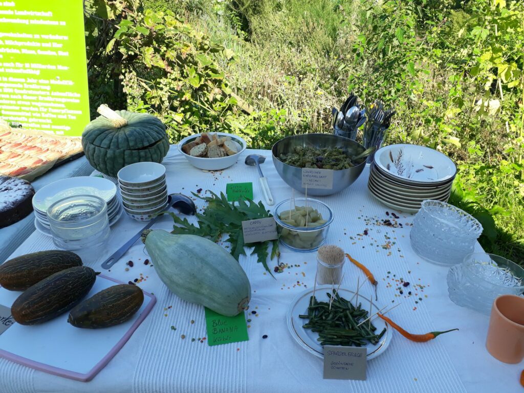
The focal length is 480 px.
From the camera, how far is the plate of green beans? In centimetres, please. Roughly 86.6 centimetres from the viewpoint.
Tell me the distance from the camera to the pale green elongated squash. In centimetres, please. Maybe 89.3 centimetres.
distance from the stainless steel bowl at column 318, row 142 to the pale green elongated squash at column 198, row 271? In centimetres, please. About 66.0 centimetres.
Let's figure out how wide the pale green elongated squash is. In centimetres, please. Roughly 12.2 centimetres.
Which is further off, the orange chili pepper at column 413, row 335 or the stainless steel bowl at column 318, row 142? The stainless steel bowl, I'd say.
What is the longest dimension of the green hokkaido pumpkin? In centimetres, please. It's about 24.2 centimetres long.
